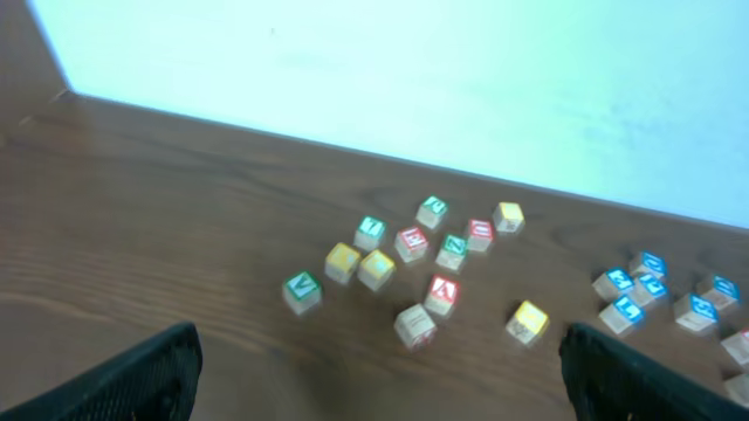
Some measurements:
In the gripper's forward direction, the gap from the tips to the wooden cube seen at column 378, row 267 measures 11.7 in.
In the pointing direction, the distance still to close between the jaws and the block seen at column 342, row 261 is 11.8 in.
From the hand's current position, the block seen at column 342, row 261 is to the left.
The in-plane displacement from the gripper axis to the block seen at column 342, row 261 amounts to 1.6 in left and 6.9 in down.
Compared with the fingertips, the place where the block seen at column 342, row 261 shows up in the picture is higher.
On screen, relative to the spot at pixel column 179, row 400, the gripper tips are higher.
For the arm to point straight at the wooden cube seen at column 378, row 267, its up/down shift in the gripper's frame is 7.1 in down.
